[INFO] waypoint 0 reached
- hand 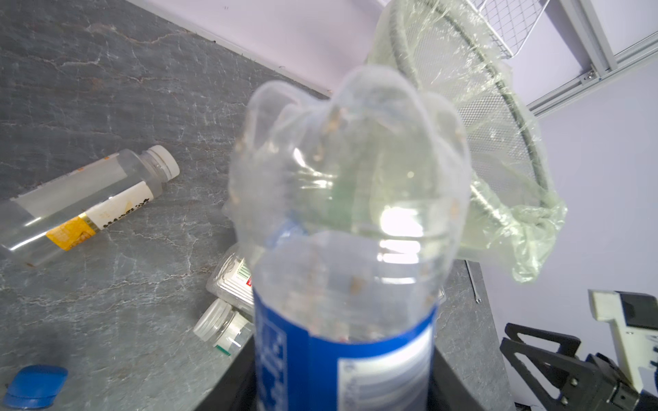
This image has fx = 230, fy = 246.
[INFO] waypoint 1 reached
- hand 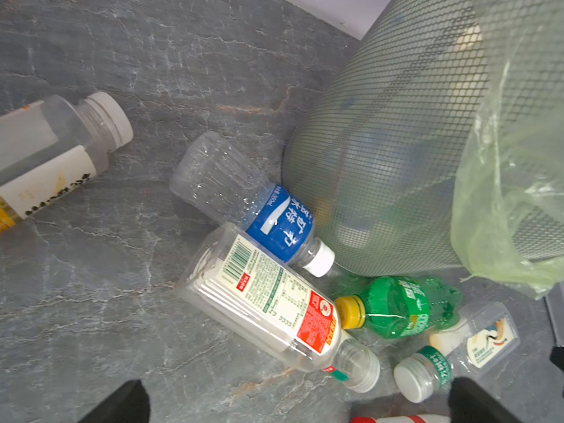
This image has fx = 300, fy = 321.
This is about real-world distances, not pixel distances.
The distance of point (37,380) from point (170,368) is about 9 cm.
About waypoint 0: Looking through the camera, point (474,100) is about 33 cm away.
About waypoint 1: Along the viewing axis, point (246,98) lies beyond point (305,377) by 6 cm.
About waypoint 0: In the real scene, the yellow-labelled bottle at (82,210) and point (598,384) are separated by 49 cm, point to point.
